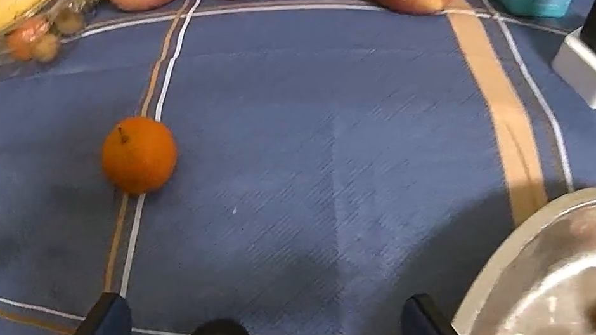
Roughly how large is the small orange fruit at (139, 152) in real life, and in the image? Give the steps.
Real size: about 3.8 cm
Opposite edges: (139, 117), (139, 194)
Size in pixels = 194 - 117 = 77 px
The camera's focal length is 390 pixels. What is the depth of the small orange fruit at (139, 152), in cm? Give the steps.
Distance = focal length * real size / size in pixels = 390 * 3.8 / 77 = 19.2 cm
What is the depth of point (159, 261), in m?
0.178
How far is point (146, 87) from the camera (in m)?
0.233
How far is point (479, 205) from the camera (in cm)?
16.8
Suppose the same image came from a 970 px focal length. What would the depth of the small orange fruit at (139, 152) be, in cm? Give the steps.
Distance = focal length * real size / size in pixels = 970 * 3.8 / 77 = 47.9 cm
